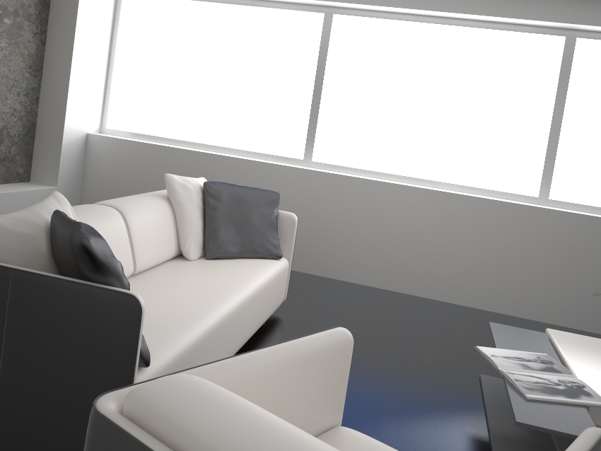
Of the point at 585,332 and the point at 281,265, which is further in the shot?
the point at 585,332

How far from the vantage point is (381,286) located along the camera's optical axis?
516 cm

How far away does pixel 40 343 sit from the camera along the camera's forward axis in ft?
6.56

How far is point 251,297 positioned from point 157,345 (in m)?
0.97

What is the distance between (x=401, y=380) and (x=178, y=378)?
2.23 meters

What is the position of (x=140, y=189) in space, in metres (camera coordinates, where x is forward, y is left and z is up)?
(5.60, 1.45, 0.33)

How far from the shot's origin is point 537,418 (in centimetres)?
233

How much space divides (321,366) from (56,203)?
1.36 meters

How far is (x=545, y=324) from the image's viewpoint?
15.9 ft

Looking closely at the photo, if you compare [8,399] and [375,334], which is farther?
[375,334]

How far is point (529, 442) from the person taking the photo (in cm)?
281

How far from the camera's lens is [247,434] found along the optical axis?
1110mm

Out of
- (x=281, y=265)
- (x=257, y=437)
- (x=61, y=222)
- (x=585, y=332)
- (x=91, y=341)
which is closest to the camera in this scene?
(x=257, y=437)

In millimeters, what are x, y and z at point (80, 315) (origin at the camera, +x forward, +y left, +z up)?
(1957, 679, -277)

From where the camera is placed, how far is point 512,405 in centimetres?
241

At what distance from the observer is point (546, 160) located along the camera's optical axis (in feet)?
16.1

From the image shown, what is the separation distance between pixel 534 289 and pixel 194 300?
3032 millimetres

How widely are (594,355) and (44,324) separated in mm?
2580

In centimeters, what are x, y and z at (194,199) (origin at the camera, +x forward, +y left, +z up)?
(373, 63, 16)

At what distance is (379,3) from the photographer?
16.0 ft

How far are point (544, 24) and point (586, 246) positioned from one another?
172 centimetres

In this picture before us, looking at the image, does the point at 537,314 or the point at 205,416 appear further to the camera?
the point at 537,314

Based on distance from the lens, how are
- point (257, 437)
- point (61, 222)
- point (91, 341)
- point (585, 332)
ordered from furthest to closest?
point (585, 332)
point (61, 222)
point (91, 341)
point (257, 437)
